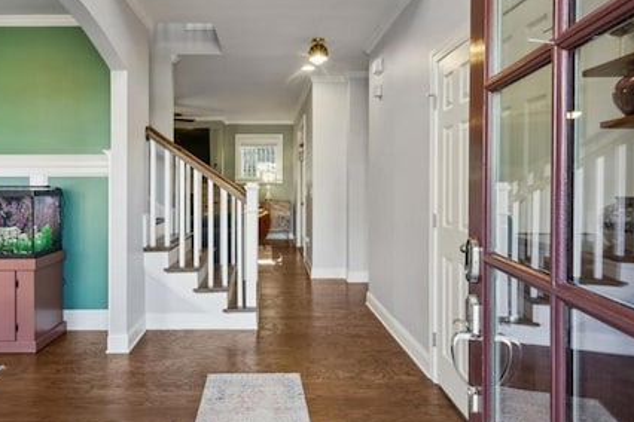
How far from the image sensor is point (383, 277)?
13.8 feet

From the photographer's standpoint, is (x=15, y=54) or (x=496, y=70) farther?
(x=15, y=54)

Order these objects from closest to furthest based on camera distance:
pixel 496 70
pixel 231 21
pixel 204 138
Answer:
pixel 496 70 < pixel 231 21 < pixel 204 138

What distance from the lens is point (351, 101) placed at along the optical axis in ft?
19.0

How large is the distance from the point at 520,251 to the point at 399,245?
106 inches

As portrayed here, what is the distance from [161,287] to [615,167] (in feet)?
11.6

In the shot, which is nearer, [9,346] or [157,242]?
[9,346]

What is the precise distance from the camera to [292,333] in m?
3.84

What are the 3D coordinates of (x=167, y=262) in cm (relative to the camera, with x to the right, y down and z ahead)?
(-121, 41, 380)

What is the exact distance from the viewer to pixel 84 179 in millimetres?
3711

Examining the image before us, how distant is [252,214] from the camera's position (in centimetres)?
393

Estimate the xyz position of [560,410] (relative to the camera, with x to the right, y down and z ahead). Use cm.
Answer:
(37, 30, 80)

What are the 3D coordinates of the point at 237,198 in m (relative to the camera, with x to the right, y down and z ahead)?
(-0.67, -0.11, 3.94)

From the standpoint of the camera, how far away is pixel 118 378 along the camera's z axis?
2.88m

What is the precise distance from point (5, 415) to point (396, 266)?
105 inches

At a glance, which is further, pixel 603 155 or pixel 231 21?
pixel 231 21

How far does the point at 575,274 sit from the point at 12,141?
407 centimetres

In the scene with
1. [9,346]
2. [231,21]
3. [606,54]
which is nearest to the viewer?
[606,54]

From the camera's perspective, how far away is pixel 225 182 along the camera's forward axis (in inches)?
151

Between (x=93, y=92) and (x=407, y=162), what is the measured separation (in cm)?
249

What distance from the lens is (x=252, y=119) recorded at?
10.2 metres

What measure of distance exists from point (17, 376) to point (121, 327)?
684 mm

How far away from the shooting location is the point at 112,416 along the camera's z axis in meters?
2.40
